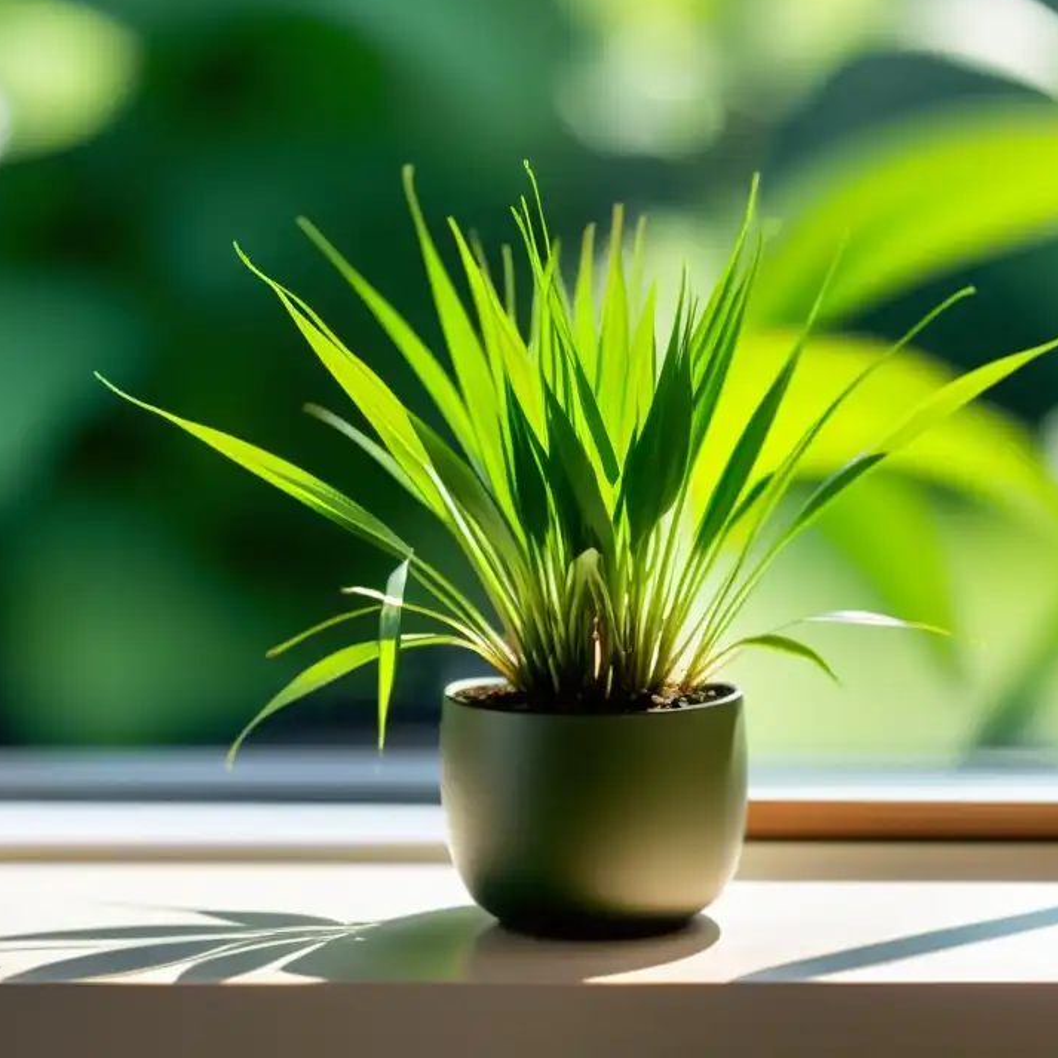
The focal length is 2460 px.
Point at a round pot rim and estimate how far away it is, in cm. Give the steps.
Location: (575, 717)
Edges: (441, 695), (739, 701)
Size in pixels = sqrt((739 - 441)**2 + (701 - 695)**2) = 298 px
Real size ~ 11.0 cm
Depth = focal length * real size / size in pixels = 2460 * 11.0 / 298 = 90.8 cm
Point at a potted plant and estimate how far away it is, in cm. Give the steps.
Location: (582, 560)
Edges: (537, 195), (598, 932)
Size in pixels = sqrt((598 - 537)**2 + (932 - 195)**2) = 740 px
Real size ~ 26.5 cm
Depth = focal length * real size / size in pixels = 2460 * 26.5 / 740 = 88.1 cm
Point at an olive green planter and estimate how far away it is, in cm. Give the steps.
Location: (592, 812)
Edges: (447, 809), (745, 818)
Size in pixels = sqrt((745 - 447)**2 + (818 - 809)**2) = 298 px
Real size ~ 10.5 cm
Depth = focal length * real size / size in pixels = 2460 * 10.5 / 298 = 86.7 cm
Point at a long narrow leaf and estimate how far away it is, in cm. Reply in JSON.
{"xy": [937, 416], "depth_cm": 89.7}
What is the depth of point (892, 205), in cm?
101.6
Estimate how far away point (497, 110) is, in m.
1.029
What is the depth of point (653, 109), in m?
1.021
